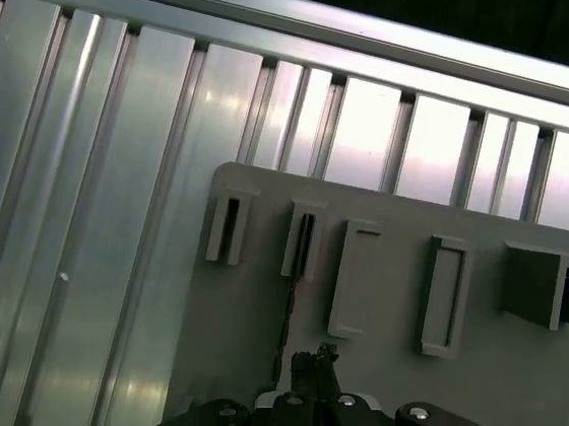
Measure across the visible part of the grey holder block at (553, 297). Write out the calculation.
Physical size ~ 3.3 cm
Opposite edges: (550, 329), (559, 253)
Size in the image = sqrt((559 - 550)**2 + (329 - 253)**2) = 77 px
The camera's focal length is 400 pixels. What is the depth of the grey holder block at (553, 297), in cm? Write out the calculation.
Distance = focal length * physical size / size in the image = 400 * 3.3 / 77 = 17.1 cm
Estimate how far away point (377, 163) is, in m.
0.219
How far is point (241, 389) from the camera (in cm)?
20.8
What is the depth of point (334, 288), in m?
0.209
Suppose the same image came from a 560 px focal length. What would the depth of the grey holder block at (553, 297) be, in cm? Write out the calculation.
Distance = focal length * physical size / size in the image = 560 * 3.3 / 77 = 24.0 cm
